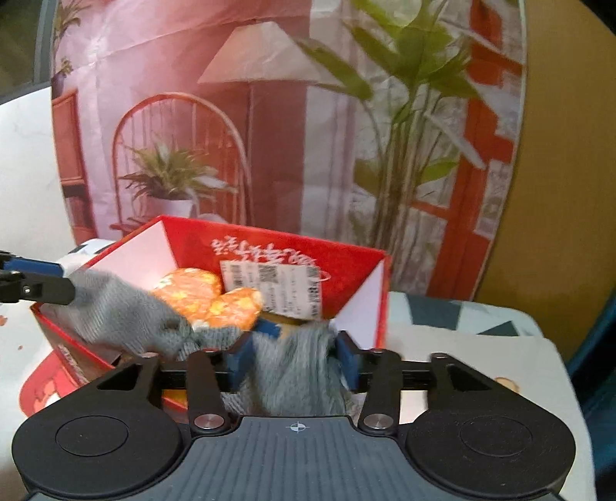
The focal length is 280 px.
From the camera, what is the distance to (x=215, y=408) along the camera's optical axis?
6.1 centimetres

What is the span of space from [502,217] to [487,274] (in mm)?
125

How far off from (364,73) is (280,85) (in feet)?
0.496

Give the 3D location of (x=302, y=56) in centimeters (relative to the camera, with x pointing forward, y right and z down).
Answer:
(40.4, 1.4, -37.3)

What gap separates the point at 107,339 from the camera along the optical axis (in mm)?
163

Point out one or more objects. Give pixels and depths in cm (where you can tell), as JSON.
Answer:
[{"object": "grey knitted cloth", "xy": [293, 382]}, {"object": "red box", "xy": [347, 270], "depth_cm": 31.8}]

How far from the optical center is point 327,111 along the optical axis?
1.475 ft

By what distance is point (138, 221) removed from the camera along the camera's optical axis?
699 millimetres

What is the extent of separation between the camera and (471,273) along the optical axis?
19.97 inches

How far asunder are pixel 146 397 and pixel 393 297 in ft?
1.446

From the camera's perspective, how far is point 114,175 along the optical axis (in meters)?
0.642

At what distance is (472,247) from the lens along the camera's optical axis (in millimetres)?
484

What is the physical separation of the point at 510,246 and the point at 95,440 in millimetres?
615

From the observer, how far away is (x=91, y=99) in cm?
53.2

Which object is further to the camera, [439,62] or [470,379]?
[439,62]

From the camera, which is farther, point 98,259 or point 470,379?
point 98,259

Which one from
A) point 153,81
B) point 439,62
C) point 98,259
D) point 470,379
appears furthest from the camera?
point 153,81

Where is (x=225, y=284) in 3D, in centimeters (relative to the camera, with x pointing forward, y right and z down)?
(38.3, -9.4, 2.1)
